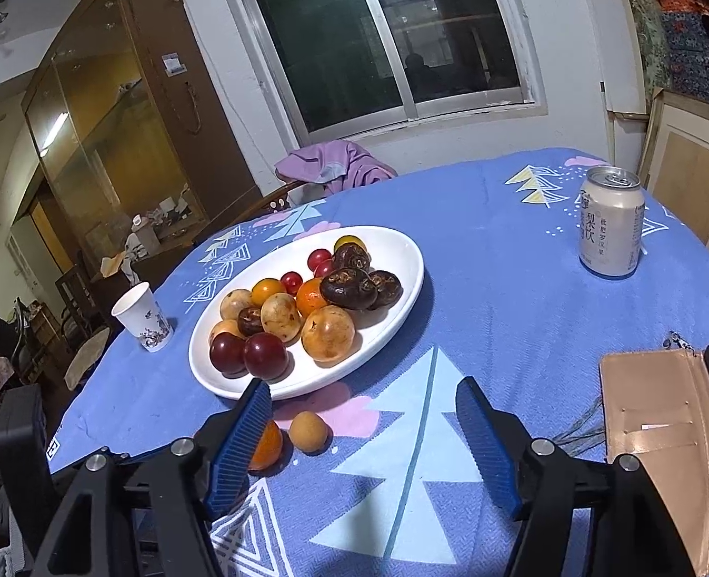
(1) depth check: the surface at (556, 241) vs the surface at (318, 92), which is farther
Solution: The surface at (318, 92)
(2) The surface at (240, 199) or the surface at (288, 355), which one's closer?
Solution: The surface at (288, 355)
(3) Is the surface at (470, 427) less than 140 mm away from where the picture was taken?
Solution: Yes
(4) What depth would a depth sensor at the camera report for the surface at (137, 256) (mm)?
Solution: About 1293 mm
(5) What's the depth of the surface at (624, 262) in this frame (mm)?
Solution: About 214 mm
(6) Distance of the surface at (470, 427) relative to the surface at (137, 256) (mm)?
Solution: About 1622 mm
